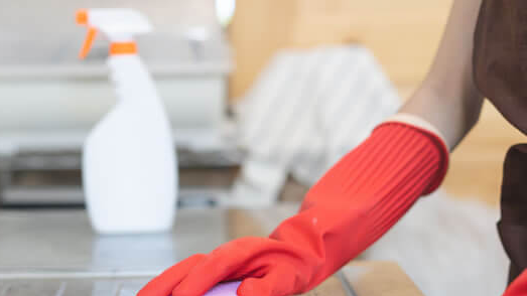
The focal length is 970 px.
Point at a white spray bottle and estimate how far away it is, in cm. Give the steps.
Position in the image: (129, 138)
Edges: (117, 9), (135, 231)
Size in pixels = √((135 - 117)² + (231 - 9)²) = 223 px
Real size ≈ 24.0 cm
Distance = focal length · real size / size in pixels = 970 · 24.0 / 223 = 104.4 cm
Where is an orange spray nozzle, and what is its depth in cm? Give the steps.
Position in the image: (90, 33)
Edges: (83, 9), (88, 53)
Size in pixels = √((88 - 83)² + (53 - 9)²) = 44 px
Real size ≈ 4.8 cm
Distance = focal length · real size / size in pixels = 970 · 4.8 / 44 = 105.8 cm
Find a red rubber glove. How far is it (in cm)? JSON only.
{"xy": [317, 225], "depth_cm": 80.3}
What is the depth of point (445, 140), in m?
0.890
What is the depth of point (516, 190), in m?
0.824
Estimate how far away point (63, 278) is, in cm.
90.1
